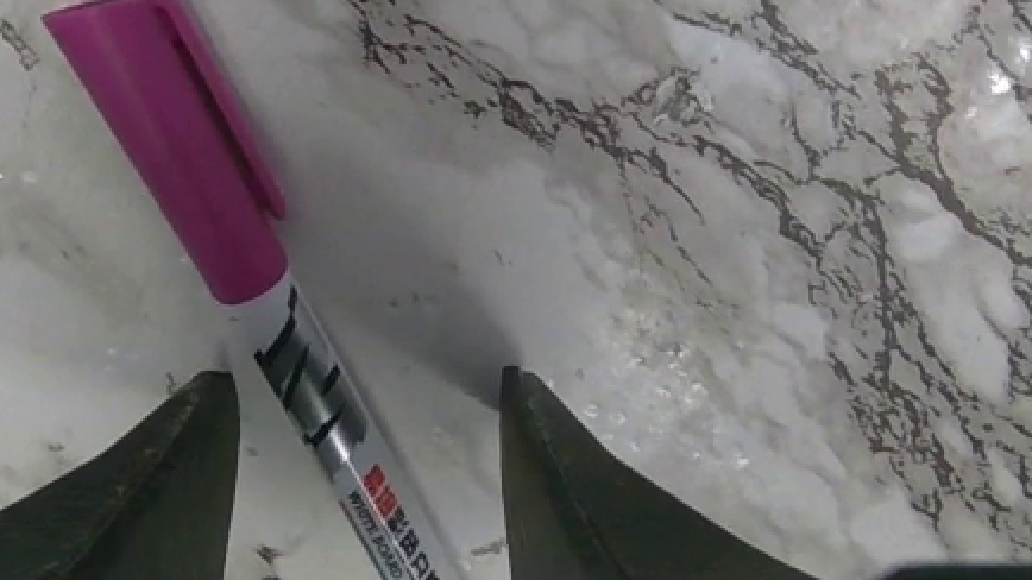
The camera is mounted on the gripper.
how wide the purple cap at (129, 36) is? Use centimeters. Approx. 1.5cm
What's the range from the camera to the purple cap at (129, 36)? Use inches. Approx. 4.6in
